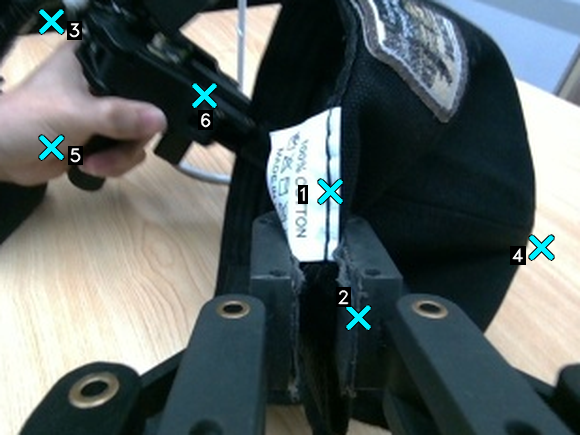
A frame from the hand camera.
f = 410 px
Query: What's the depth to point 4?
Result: Its depth is about 11.2 inches.
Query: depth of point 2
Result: About 3.0 inches.
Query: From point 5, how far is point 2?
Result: approx 7.9 inches
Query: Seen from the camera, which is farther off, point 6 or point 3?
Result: Point 3.
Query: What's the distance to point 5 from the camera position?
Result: Around 8.3 inches.
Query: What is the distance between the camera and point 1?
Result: Close to 3.5 inches.
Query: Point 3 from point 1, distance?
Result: approx 25.6 inches
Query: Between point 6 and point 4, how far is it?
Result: Around 9.6 inches, point to point.
